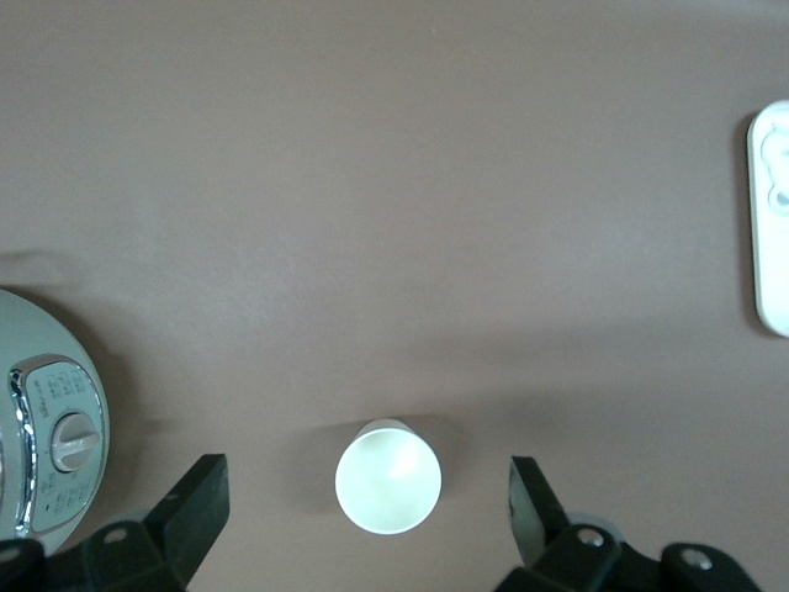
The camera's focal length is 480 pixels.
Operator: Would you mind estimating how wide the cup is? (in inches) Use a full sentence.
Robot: In reality, the cup is 3.0 inches wide.
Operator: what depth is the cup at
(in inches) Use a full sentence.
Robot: In camera coordinates, the cup has a depth of 14.1 inches.
